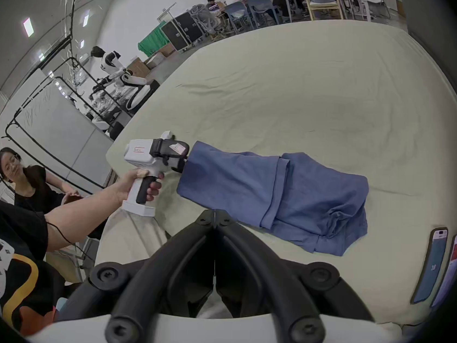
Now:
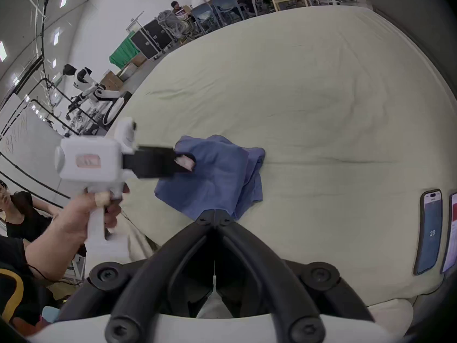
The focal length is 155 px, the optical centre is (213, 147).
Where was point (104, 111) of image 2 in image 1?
[129, 95]
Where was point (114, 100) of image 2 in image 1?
[140, 87]
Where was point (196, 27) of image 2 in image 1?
[228, 24]
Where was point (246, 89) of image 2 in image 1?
[285, 99]
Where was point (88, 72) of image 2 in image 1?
[117, 56]
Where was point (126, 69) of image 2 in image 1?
[154, 58]
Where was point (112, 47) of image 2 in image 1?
[142, 35]
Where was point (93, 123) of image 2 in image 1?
[116, 106]
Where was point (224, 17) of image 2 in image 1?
[258, 18]
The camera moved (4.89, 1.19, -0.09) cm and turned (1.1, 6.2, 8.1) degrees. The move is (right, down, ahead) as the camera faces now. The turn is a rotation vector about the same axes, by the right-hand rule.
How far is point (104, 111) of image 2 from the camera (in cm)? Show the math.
Match in image 1: (129, 95)
Lens distortion: too large to triangulate
Depth by eye ≈ 286.9 cm
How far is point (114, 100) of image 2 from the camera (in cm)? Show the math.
Match in image 1: (140, 87)
Lens distortion: too large to triangulate
Depth by eye ≈ 235.7 cm
